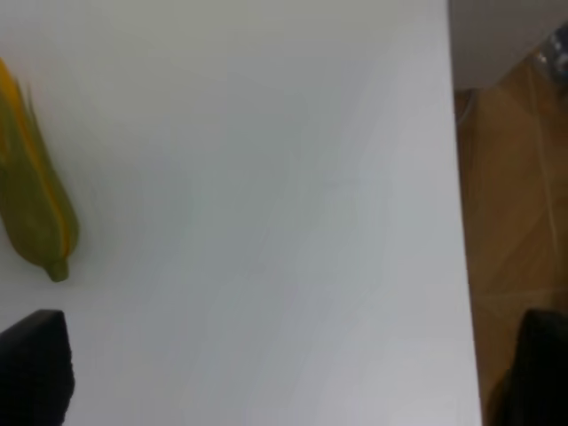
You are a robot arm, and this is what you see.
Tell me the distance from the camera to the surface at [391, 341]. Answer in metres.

about 0.458 m

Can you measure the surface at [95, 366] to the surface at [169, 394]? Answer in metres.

about 0.065 m

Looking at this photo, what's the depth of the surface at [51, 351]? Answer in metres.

about 0.109 m

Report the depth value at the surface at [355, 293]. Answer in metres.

about 0.464 m

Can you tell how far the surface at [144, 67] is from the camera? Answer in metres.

about 0.495 m

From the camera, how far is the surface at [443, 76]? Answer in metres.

about 0.510 m

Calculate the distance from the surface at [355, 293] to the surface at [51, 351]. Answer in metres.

about 0.374 m

